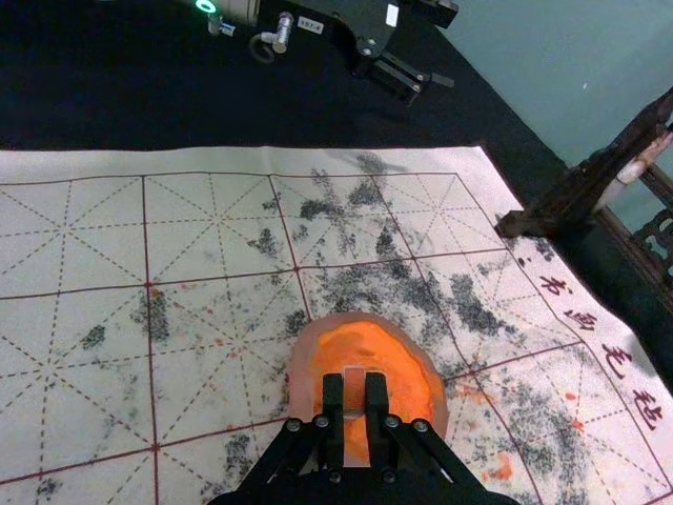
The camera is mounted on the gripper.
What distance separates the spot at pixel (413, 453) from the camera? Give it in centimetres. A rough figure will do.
~12 centimetres
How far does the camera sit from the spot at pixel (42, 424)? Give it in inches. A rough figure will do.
~8 inches
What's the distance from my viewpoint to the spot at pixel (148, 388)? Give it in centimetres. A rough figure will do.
~22 centimetres
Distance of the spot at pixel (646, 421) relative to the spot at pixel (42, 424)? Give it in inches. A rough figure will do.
~14 inches
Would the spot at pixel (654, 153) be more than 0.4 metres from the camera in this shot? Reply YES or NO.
NO
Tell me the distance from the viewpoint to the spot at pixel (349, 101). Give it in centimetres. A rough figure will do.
~46 centimetres
